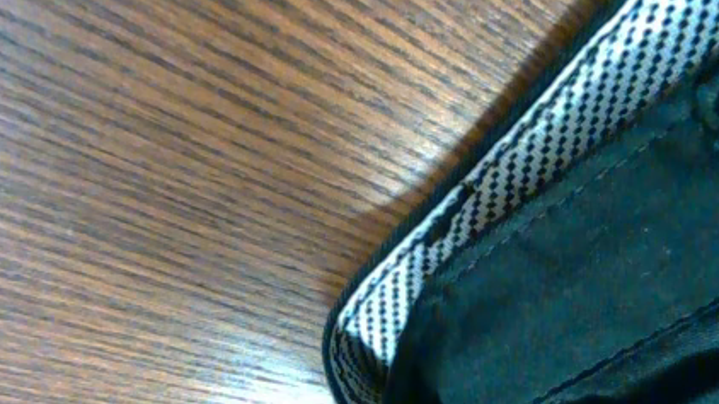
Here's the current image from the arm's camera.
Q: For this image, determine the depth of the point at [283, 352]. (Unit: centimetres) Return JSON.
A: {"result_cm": 9.0}
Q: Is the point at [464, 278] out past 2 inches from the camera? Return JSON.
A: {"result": true}
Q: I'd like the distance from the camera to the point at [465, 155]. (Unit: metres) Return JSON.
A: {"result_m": 0.077}
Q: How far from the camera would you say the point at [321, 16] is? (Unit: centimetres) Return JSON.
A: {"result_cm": 6.4}
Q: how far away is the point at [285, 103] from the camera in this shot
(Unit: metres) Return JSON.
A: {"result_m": 0.069}
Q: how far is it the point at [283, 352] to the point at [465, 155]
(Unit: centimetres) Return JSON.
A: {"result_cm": 4.3}
